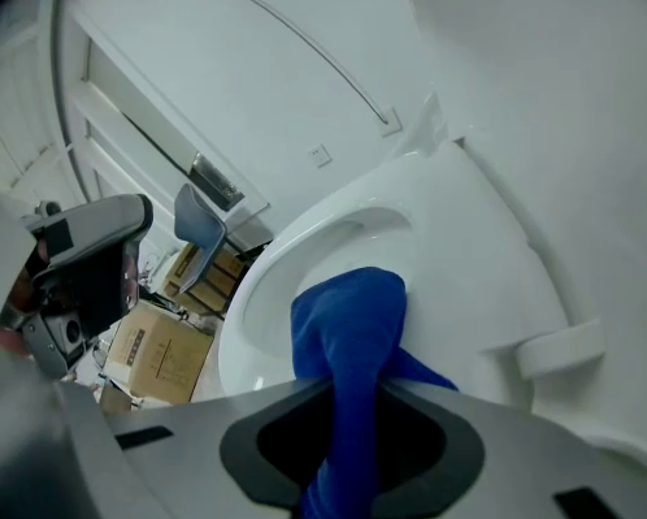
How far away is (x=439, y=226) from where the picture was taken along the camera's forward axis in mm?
141

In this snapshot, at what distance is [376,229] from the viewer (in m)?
0.341

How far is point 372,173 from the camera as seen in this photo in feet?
0.992

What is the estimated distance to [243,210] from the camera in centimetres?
137.5

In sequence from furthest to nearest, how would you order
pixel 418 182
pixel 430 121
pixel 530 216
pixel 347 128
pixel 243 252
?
1. pixel 243 252
2. pixel 347 128
3. pixel 430 121
4. pixel 418 182
5. pixel 530 216

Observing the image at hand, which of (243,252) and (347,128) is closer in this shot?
(347,128)

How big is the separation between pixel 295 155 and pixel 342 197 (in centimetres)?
72.9

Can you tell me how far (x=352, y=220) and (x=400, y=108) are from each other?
57.8cm

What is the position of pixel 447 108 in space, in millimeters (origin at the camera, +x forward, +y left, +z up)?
(185, -145, 194)

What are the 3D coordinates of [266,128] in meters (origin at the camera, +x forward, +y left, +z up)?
(0.847, 0.278, 0.617)

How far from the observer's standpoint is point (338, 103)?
65.3cm

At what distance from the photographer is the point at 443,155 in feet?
0.619

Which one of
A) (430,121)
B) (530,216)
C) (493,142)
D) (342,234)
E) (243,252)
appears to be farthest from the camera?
(243,252)

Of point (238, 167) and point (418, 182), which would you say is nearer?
point (418, 182)

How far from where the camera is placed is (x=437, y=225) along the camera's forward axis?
14.4 centimetres

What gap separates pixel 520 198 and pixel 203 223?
1.439m

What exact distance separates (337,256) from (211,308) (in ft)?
4.136

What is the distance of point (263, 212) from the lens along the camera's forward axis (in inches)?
52.92

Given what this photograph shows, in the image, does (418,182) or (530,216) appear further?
(418,182)

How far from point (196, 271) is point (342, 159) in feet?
3.299

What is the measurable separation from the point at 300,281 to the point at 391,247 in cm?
19.9

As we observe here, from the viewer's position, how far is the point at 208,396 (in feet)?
3.385

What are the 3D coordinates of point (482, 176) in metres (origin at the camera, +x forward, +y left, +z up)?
(0.131, -0.133, 0.076)
